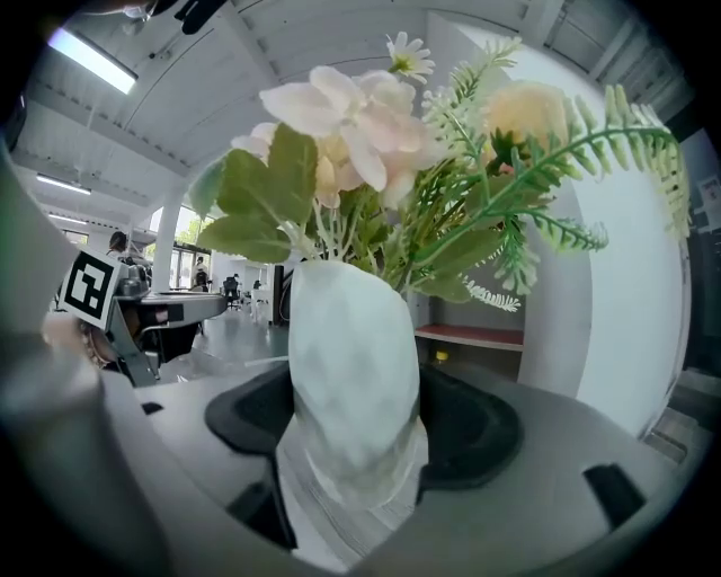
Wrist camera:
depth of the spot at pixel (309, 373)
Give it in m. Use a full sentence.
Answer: Measured from the camera, the spot at pixel (309, 373) is 0.066 m away.
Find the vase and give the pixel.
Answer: (349, 371)
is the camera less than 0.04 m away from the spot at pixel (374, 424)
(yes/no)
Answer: No.
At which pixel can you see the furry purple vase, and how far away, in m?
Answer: This photo doesn't show any furry purple vase.
